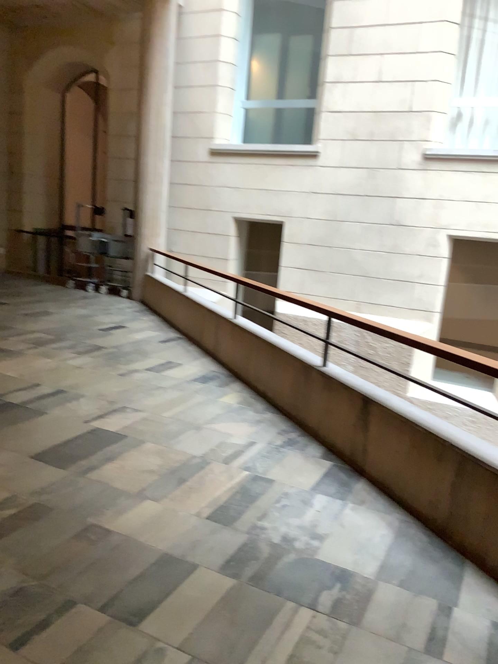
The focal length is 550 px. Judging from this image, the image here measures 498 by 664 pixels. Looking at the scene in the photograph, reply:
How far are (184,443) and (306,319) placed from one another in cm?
158

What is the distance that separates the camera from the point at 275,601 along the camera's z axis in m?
2.22

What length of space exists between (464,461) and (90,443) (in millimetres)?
2247

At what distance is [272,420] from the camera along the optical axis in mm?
4266

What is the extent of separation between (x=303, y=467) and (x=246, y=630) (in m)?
1.51

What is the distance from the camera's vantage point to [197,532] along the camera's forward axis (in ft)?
8.77

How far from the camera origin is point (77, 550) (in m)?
2.45

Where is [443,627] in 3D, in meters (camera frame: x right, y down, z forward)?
(0.76, 1.16, 2.16)

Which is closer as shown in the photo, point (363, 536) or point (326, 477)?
point (363, 536)

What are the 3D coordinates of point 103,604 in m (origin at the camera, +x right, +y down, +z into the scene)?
(-0.56, 1.06, 2.13)

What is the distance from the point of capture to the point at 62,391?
446cm

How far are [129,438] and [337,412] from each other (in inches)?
55.5

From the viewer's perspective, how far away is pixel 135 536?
8.47 feet

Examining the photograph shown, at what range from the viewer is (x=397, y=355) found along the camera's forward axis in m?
3.31

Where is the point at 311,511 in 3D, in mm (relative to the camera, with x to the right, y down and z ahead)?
(327, 968, 2959)

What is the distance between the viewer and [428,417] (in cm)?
297

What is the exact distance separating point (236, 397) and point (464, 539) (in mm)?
2442

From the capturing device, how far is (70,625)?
2.02 m

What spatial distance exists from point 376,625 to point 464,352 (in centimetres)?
140
